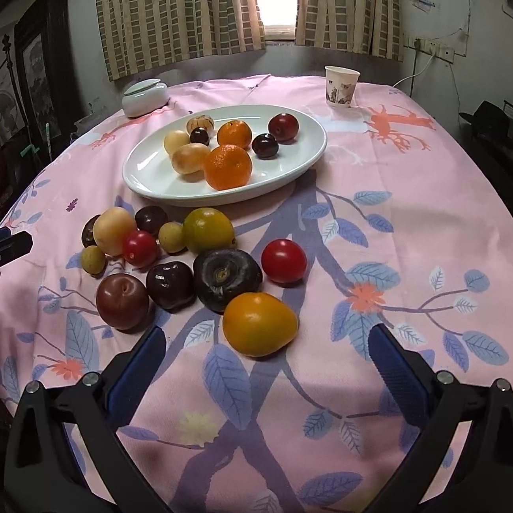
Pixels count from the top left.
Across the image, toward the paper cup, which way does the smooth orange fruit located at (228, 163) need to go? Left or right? right
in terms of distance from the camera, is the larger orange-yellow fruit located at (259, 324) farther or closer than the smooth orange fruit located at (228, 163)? closer
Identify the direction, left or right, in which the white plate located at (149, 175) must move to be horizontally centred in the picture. right
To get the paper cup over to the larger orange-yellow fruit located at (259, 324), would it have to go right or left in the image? left
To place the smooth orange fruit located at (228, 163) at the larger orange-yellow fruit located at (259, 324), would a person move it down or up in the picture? down
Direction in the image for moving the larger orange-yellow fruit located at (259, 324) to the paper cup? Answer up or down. up
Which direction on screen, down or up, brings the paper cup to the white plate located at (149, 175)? down
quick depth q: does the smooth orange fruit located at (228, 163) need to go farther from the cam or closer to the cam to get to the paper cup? farther
